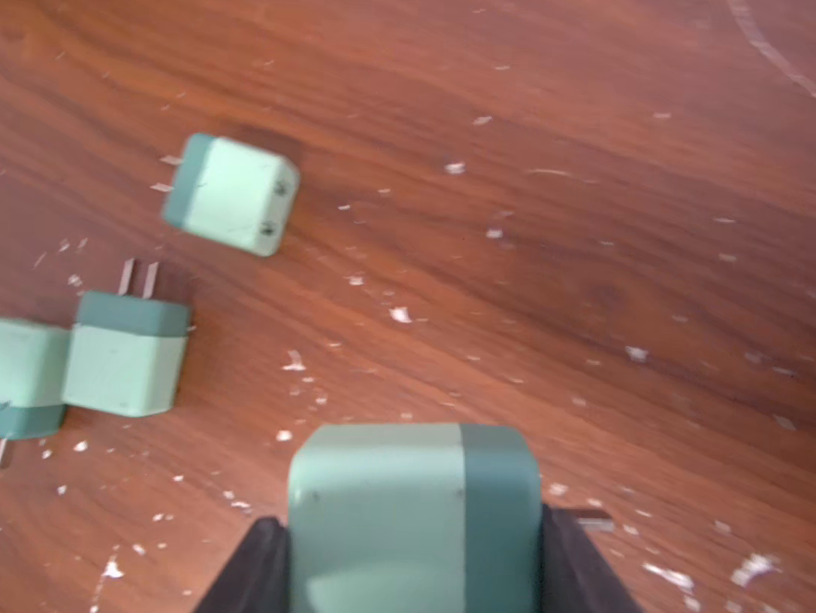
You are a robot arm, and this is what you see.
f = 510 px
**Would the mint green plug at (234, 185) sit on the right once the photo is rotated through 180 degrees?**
yes

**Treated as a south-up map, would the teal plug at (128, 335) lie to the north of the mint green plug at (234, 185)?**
yes

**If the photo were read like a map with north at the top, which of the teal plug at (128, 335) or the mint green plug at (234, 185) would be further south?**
the teal plug

